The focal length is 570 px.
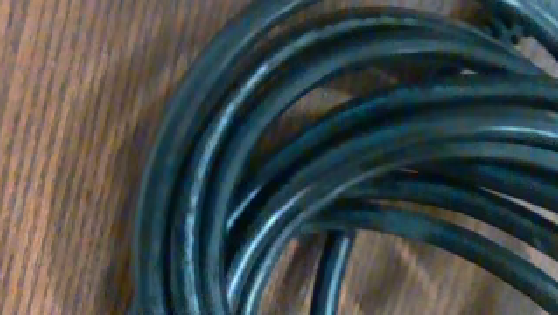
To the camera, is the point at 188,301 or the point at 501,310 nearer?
the point at 188,301

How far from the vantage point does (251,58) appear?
0.103 meters

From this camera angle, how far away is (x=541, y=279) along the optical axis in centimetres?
10.0

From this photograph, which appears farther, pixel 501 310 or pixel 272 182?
pixel 501 310

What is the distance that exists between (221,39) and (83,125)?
34mm

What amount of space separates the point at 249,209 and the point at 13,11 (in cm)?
5.7

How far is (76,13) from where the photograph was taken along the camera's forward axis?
0.112 metres

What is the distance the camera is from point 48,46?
112 millimetres

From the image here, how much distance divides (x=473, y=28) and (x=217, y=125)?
0.053 m

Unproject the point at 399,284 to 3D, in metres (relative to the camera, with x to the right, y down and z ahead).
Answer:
(0.027, 0.029, 0.125)

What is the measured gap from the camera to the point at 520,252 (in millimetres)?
128

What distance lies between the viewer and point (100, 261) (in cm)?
11.5

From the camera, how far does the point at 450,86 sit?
0.102 m

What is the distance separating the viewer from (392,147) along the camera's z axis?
0.327ft

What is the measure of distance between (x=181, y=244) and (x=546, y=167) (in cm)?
6.5

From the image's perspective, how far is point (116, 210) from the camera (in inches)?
4.53

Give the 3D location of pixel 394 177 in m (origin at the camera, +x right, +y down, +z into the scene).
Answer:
(0.022, 0.004, 0.107)

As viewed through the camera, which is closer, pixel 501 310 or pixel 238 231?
pixel 238 231

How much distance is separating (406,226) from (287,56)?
1.51 inches

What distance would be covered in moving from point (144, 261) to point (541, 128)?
7.2 centimetres

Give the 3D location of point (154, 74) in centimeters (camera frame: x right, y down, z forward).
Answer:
(-2.4, -1.6, 11.5)
